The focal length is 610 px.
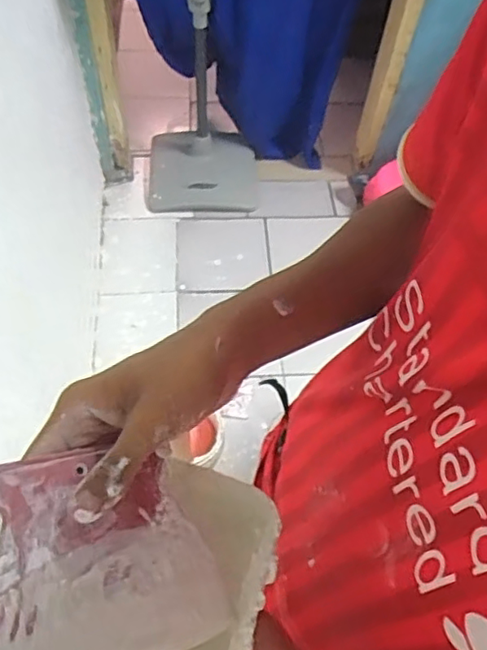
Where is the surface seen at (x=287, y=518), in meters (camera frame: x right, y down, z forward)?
(0.034, 0.150, 0.482)

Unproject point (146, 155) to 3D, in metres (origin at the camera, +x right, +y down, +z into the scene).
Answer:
(-0.352, -0.615, 2.166)

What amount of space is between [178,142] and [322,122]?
580 millimetres

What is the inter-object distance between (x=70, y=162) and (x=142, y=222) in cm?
29.0

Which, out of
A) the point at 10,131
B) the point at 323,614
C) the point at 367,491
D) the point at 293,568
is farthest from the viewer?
the point at 10,131

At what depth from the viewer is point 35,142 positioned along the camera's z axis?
1.710m

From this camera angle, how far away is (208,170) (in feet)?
6.614

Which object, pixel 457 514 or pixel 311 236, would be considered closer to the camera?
pixel 457 514

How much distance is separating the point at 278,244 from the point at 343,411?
1.612 metres

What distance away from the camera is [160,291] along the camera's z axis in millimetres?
1834

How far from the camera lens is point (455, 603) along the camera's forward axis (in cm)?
27.4

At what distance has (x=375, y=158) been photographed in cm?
205.0

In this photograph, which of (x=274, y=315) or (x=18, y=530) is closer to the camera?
(x=18, y=530)

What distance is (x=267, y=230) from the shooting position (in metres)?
1.999

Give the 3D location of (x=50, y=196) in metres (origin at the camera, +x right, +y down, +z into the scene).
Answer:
(-0.606, -0.405, 1.884)

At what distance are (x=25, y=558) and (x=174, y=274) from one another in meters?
1.607

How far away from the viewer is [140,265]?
187.5cm

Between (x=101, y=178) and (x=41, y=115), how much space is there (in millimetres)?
333

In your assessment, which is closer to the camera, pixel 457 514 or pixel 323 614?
pixel 457 514

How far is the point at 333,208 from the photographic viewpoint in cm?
208.6

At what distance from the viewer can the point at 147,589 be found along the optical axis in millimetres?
304

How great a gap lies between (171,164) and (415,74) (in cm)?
83.3

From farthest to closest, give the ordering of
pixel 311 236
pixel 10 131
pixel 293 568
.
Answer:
pixel 311 236
pixel 10 131
pixel 293 568
